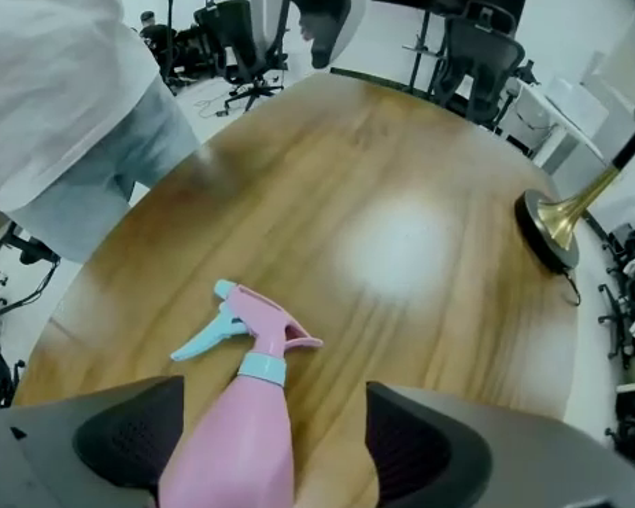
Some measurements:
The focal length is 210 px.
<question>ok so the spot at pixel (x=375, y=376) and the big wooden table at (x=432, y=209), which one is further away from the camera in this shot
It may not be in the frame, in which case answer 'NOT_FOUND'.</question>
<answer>big wooden table at (x=432, y=209)</answer>
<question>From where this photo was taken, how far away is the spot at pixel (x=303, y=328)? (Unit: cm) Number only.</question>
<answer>17.2</answer>
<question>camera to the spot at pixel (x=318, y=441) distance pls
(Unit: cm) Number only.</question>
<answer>13.0</answer>
